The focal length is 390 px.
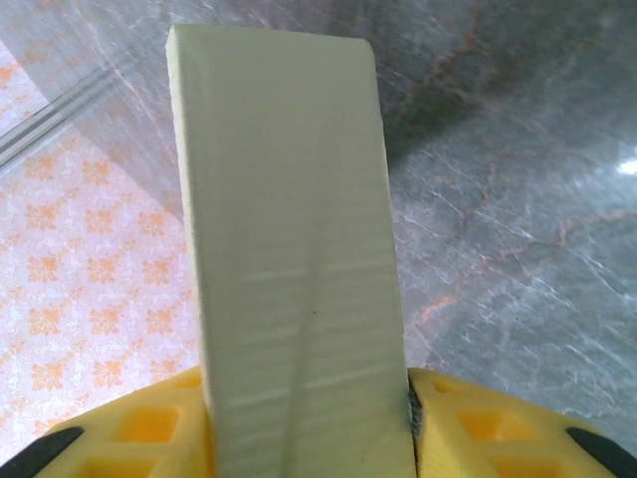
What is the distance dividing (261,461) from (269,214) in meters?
0.045

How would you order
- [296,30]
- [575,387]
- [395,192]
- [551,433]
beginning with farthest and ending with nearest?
[575,387]
[395,192]
[296,30]
[551,433]

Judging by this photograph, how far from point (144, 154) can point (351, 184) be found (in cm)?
42.4

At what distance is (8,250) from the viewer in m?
0.679

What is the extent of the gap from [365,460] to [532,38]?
0.089 metres

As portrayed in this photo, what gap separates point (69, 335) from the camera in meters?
0.689

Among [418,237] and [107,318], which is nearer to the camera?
[418,237]

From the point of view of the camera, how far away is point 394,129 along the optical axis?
0.400 ft

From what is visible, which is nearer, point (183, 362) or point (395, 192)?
point (395, 192)

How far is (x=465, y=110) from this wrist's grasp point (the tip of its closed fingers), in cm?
7.6

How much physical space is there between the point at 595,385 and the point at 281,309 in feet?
0.508

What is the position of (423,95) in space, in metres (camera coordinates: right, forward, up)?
(0.027, 0.104, 0.038)

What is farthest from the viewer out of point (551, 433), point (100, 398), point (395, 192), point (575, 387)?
point (100, 398)

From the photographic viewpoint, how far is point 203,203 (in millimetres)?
68

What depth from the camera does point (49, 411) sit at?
665 mm

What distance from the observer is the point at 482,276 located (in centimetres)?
15.4

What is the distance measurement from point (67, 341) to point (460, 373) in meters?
0.698

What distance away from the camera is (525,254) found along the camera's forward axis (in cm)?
12.5

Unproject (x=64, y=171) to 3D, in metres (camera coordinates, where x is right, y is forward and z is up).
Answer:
(-0.485, 0.723, 0.120)

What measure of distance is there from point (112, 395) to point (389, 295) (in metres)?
0.783

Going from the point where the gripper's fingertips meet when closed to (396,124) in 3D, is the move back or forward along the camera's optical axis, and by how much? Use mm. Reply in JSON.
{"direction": "forward", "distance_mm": 27}

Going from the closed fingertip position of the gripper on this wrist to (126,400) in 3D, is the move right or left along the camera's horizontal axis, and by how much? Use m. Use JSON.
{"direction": "left", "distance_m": 0.036}

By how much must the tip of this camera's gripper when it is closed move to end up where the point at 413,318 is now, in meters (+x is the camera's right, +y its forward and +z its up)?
(0.057, 0.152, -0.017)

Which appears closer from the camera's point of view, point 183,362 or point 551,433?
point 551,433

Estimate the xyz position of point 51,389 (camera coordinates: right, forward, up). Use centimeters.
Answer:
(-47.2, 67.0, -26.8)

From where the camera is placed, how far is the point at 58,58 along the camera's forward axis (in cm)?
35.9

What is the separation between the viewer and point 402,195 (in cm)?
14.8
